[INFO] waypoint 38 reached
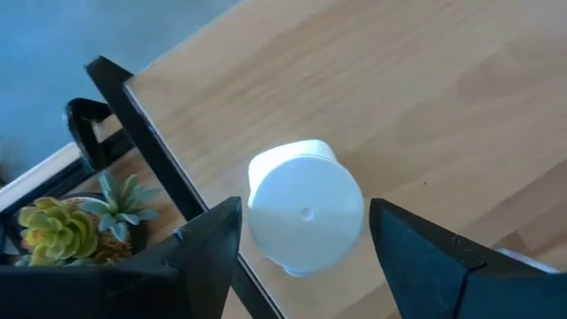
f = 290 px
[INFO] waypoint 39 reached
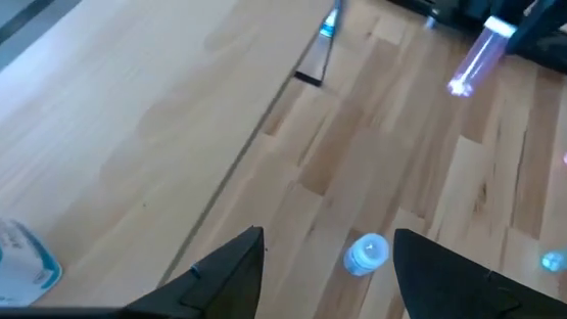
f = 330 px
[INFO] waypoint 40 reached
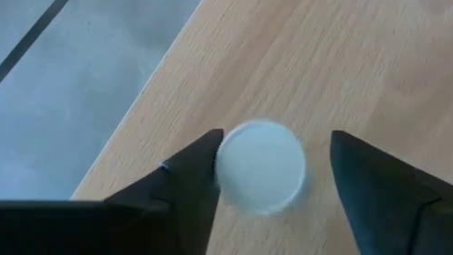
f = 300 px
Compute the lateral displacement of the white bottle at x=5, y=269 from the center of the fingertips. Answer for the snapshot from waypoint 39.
15.4 cm to the left, more or less.

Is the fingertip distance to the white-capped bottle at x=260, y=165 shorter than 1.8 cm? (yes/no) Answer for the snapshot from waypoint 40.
no

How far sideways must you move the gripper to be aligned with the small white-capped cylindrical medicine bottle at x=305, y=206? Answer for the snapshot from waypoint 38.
I'd say 0.4 cm to the left.

